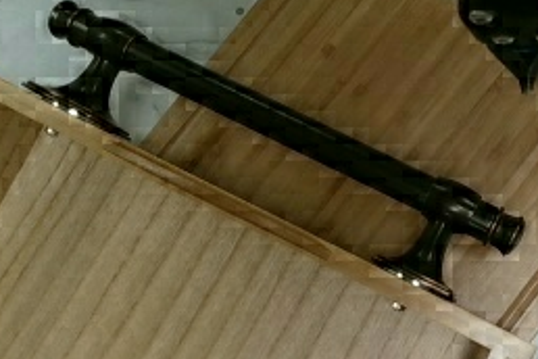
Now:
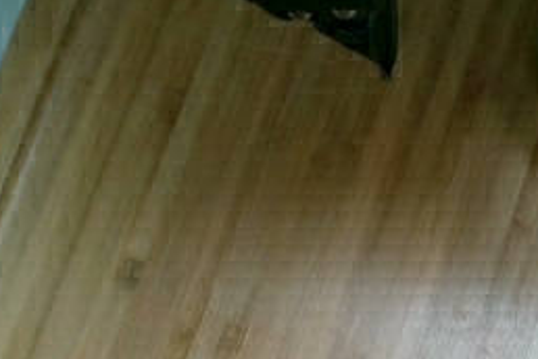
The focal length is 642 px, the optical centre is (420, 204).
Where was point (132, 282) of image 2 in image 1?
[327, 54]
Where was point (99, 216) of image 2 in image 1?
[322, 22]
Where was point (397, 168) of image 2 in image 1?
[452, 44]
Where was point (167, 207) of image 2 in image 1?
[351, 28]
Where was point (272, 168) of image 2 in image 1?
[400, 26]
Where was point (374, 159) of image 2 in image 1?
[444, 37]
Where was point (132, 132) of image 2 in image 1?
out of view
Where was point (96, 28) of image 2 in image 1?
out of view
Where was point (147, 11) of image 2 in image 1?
out of view
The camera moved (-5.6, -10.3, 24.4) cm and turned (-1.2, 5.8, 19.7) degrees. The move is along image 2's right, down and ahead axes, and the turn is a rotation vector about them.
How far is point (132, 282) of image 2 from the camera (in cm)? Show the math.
Same point in image 1: (327, 54)
Lens distortion: small
Corrected for the turn = (327, 54) rotated by (1.2, -5.8, -19.7) degrees = (211, 89)
Parallax in y = 89 − 282 = -193 px
Pixels from centre = 89 − 204 = -115 px
Depth = (focal length × move down − pixels from centre × move ahead) / parallax = (642 × (-10.3) − (-115) × 24.4) / (-193) = (-6612.6 − (-2806)) / (-193) = -3806.6 / (-193) = 19.7 cm
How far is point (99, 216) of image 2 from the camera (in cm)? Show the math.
Same point in image 1: (322, 22)
Lens distortion: small
Corrected for the turn = (322, 22) rotated by (1.2, -5.8, -19.7) degrees = (194, 59)
Parallax in y = 59 − 216 = -157 px
Pixels from centre = 59 − 204 = -145 px
Depth = (focal length × move down − pixels from centre × move ahead) / parallax = (642 × (-10.3) − (-145) × 24.4) / (-157) = (-6612.6 − (-3538)) / (-157) = -3074.6 / (-157) = 19.6 cm
